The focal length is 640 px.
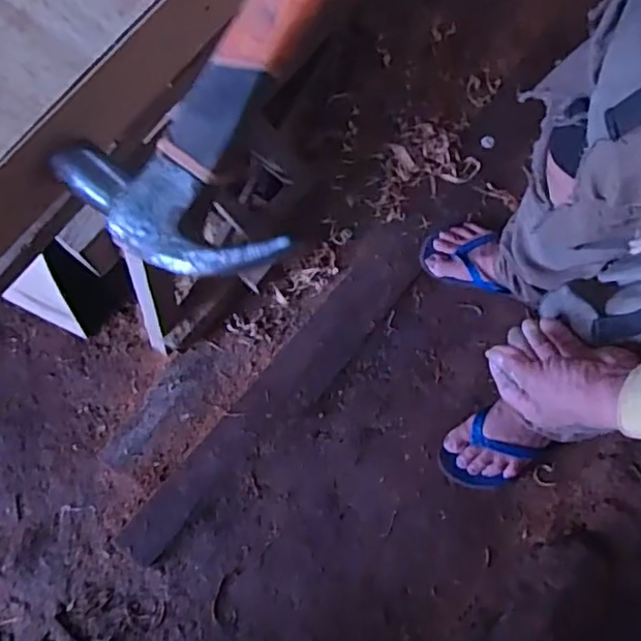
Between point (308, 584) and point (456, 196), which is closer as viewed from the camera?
point (308, 584)

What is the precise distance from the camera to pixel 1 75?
0.314 metres

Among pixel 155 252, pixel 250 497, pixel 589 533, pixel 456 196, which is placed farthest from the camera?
pixel 456 196

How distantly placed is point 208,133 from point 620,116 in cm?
31.5

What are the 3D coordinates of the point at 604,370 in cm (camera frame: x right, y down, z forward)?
(22.4, 4.0, 50.5)

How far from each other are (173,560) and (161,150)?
909 mm

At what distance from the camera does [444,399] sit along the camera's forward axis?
108.9 centimetres

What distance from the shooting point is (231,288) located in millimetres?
1142

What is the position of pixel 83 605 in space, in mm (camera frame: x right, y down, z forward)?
(-405, 486, 1091)

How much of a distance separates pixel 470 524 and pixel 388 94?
79.0cm

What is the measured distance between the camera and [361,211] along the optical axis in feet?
3.844

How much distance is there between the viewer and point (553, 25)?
1251 millimetres

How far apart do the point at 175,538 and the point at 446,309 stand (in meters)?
0.604

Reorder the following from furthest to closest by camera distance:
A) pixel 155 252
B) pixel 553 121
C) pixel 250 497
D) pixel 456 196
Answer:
pixel 456 196
pixel 250 497
pixel 553 121
pixel 155 252

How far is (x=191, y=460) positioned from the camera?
3.563ft

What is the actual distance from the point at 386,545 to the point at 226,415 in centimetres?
33.9

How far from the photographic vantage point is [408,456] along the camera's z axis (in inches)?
41.75

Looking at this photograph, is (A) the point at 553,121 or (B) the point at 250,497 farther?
(B) the point at 250,497

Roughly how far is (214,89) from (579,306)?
43.4 centimetres

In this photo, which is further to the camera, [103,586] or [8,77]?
[103,586]

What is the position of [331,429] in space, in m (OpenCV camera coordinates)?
(0.018, 0.186, 1.089)

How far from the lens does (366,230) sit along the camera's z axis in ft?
3.824

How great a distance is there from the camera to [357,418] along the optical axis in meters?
1.094
